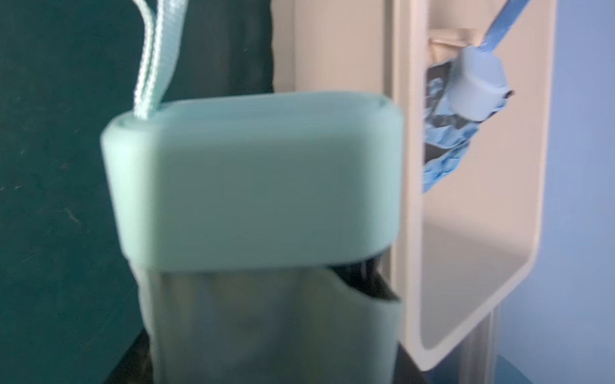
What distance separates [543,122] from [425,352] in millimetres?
218

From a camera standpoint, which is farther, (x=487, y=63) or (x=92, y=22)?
(x=487, y=63)

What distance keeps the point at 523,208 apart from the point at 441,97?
0.16 m

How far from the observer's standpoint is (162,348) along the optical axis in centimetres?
6.6

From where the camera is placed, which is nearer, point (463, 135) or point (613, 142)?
point (463, 135)

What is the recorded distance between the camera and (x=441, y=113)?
0.832 feet

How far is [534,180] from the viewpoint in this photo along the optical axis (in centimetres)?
34.2

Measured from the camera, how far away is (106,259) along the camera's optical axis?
8.56 inches

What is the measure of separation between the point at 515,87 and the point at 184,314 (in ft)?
1.17

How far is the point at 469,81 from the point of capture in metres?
0.24

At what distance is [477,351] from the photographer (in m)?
0.49

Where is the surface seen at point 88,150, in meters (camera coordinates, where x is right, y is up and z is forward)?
(-0.141, 0.024, 0.197)

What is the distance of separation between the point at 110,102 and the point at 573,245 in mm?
488

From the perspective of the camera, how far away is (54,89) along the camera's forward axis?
0.580ft

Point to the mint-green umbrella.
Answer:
[251, 183]

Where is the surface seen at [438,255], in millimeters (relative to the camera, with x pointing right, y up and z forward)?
(123, -54, 368)

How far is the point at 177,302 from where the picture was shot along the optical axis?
6.2cm

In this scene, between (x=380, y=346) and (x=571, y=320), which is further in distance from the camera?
(x=571, y=320)
